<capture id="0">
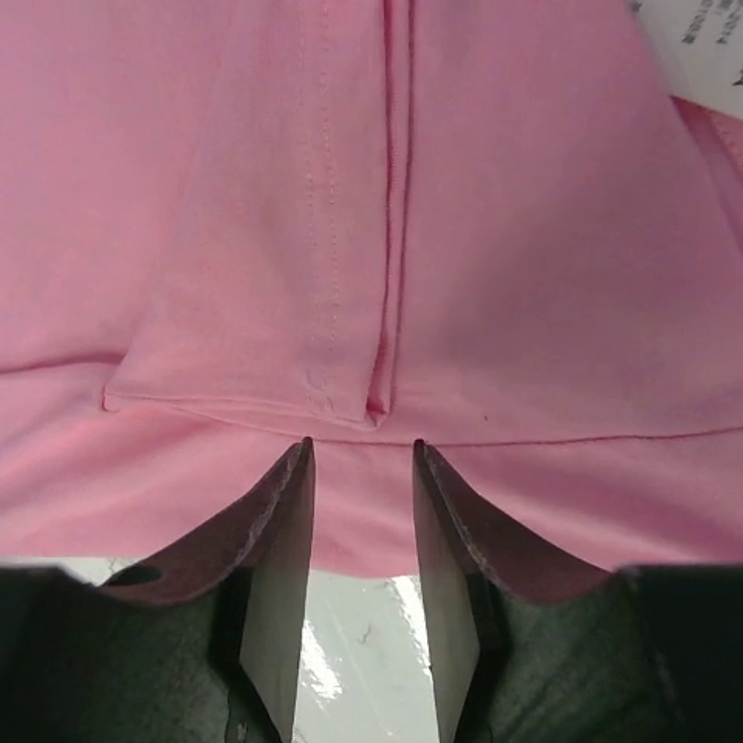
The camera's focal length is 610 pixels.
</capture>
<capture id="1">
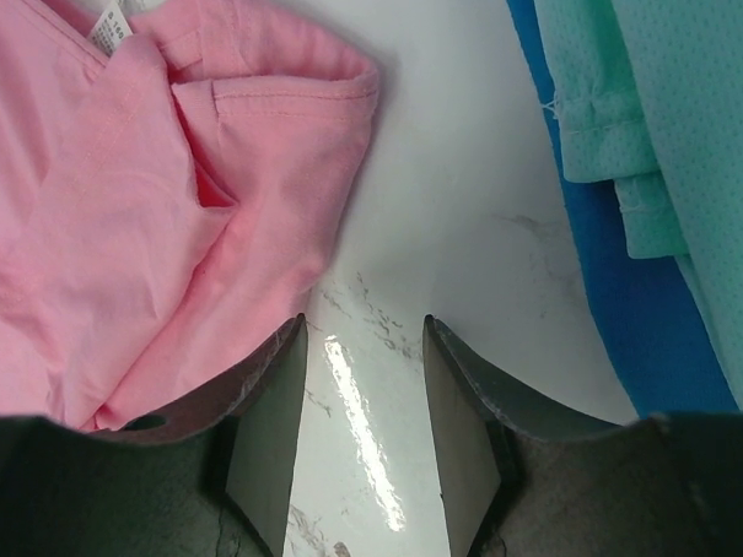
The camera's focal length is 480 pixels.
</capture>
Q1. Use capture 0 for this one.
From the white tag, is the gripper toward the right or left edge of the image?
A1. Left.

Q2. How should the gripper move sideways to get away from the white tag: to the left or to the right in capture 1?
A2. Right.

